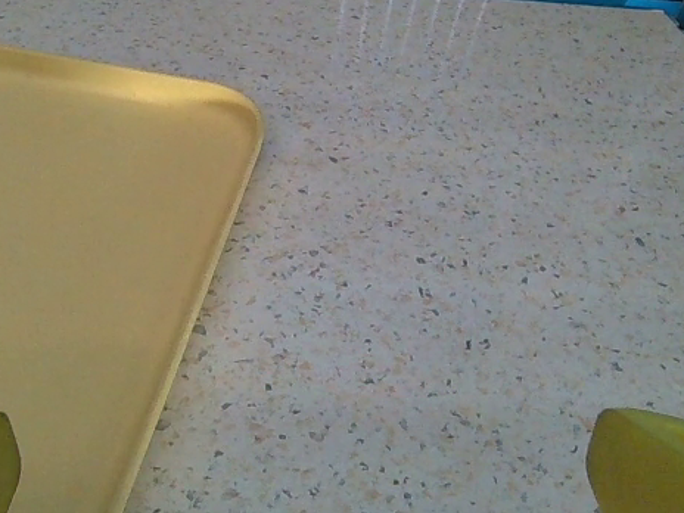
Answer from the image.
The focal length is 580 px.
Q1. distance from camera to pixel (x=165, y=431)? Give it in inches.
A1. 6.8 inches

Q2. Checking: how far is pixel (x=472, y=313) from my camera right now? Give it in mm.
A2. 219 millimetres

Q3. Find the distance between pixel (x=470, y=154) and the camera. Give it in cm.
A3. 28.2 centimetres

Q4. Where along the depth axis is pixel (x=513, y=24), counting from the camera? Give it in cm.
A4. 38.0 centimetres

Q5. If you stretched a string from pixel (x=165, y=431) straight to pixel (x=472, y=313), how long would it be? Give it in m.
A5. 0.116 metres

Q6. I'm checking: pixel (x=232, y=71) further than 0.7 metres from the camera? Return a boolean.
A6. False

